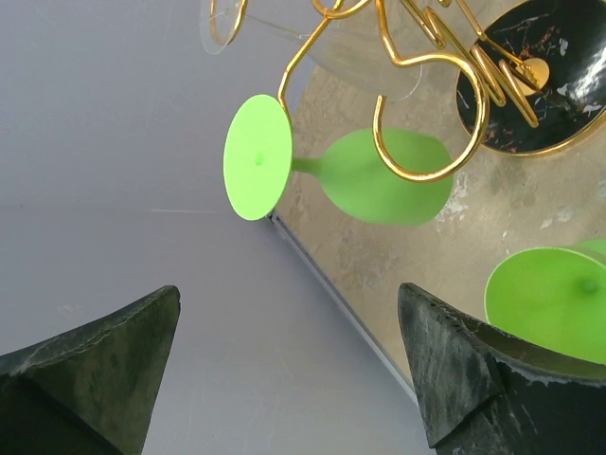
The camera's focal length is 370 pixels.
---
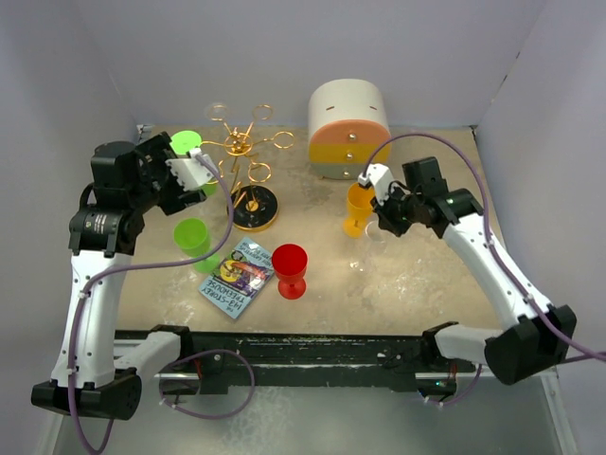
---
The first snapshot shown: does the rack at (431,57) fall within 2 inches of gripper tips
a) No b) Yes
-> a
